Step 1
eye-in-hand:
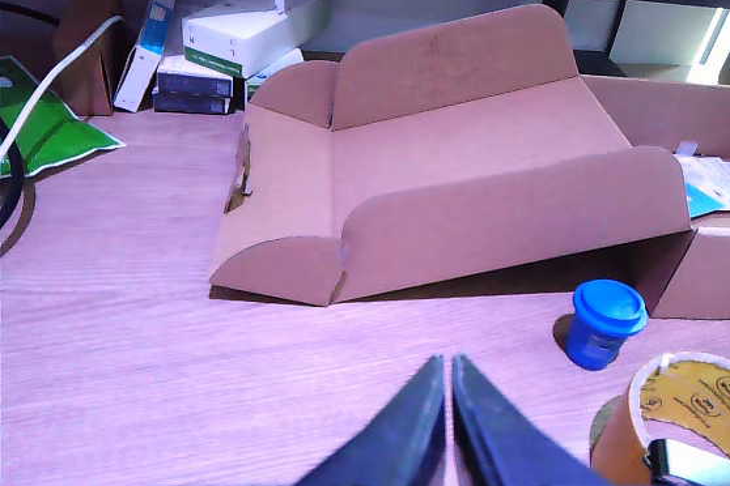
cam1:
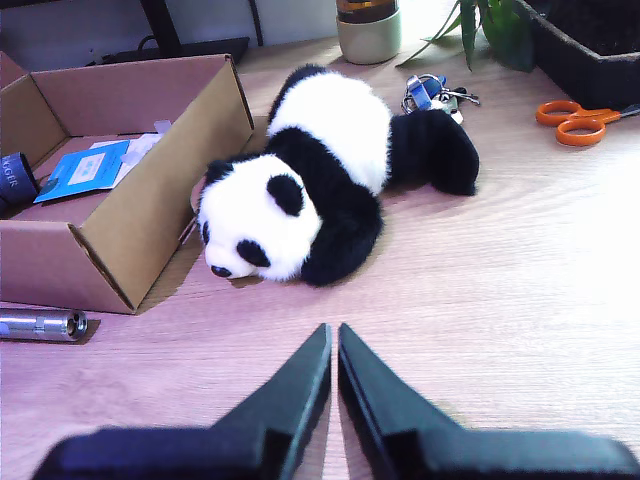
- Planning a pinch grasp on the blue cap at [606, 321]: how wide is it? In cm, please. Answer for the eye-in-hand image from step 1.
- 3.7 cm
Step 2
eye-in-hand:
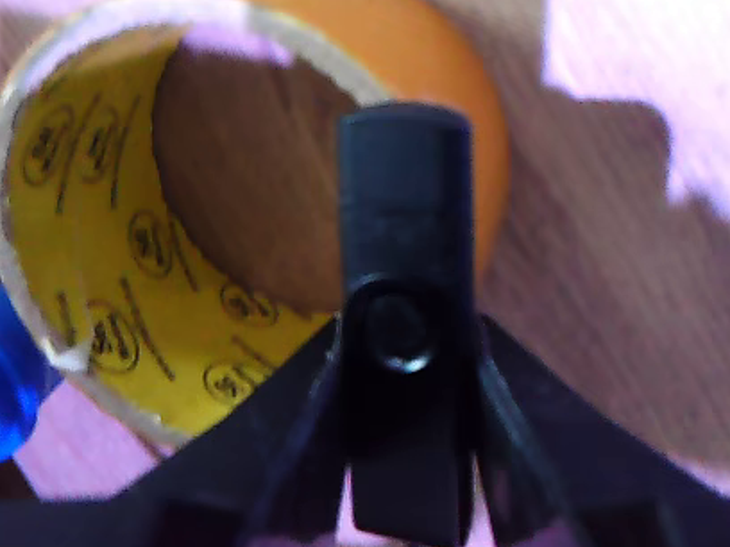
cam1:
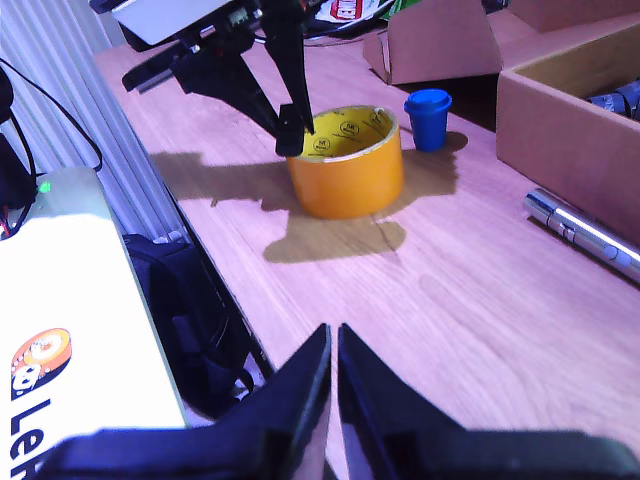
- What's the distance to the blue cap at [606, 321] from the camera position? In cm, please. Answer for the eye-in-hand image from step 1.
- 29.5 cm
